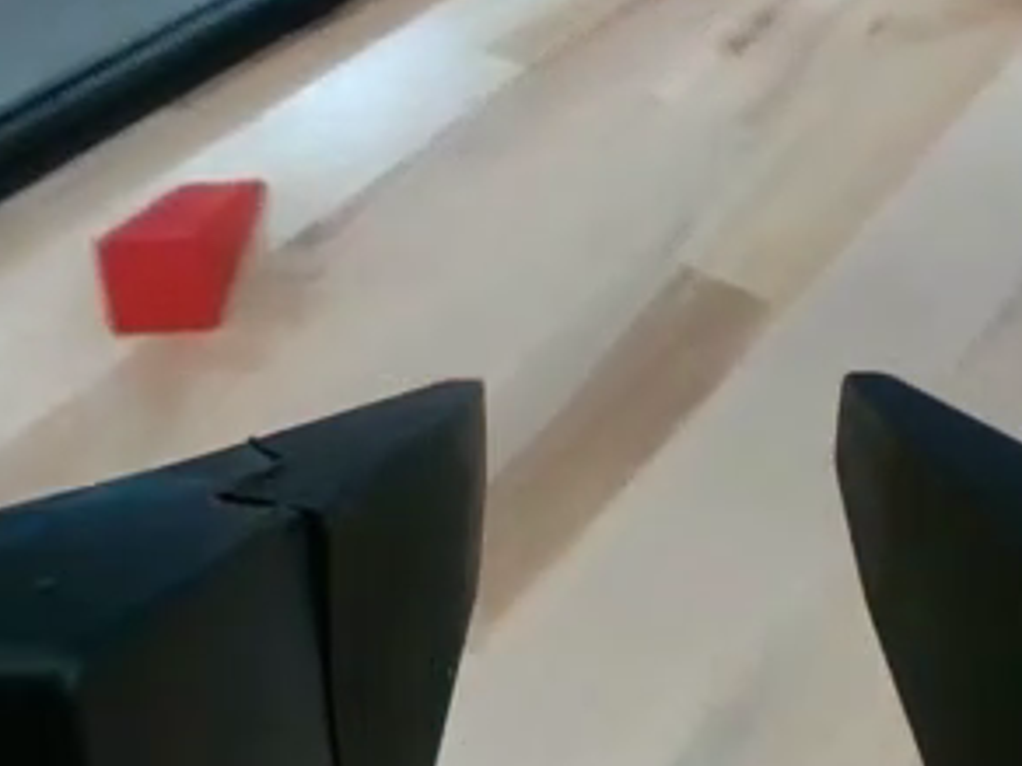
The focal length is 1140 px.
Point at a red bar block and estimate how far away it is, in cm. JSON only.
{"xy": [173, 250], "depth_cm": 29.9}
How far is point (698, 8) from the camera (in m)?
0.412
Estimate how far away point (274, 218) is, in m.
0.337
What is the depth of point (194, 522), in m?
0.061
